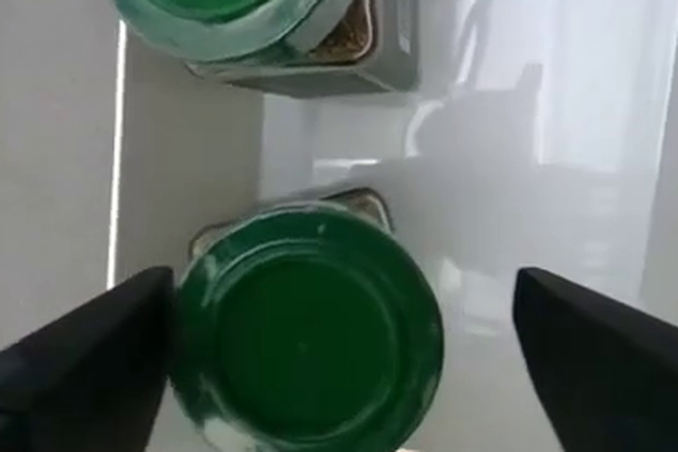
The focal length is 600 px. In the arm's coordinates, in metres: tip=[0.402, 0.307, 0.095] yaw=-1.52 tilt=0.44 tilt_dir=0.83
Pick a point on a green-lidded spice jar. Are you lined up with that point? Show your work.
Green-lidded spice jar: at (306, 340)
Going straight down, the gripper lands at: (351, 298)
Gap right in the picture ≈ -0.003 m
Gap up in the picture ≈ -0.003 m
Picture right, in the arm's axes = (cos(yaw), sin(yaw)) = (cos(-1.52), sin(-1.52)) = (0.051, -0.999)
Picture up, in the arm's axes = (-sin(yaw), cos(yaw)) = (0.999, 0.051)
Move = gap right × picture right + gap up × picture up = -0.003 × (0.051, -0.999) + (-0.003) × (0.999, 0.051) = (-0.003, 0.003) m
Goal = tip + move = (0.402, 0.307) + (-0.003, 0.003) = (0.399, 0.310) m
Distance to move = √((-0.003)² + 0.003²) = 0.004 m
Lined up (within 0.02 m)? 0.004 < 0.02, so yes
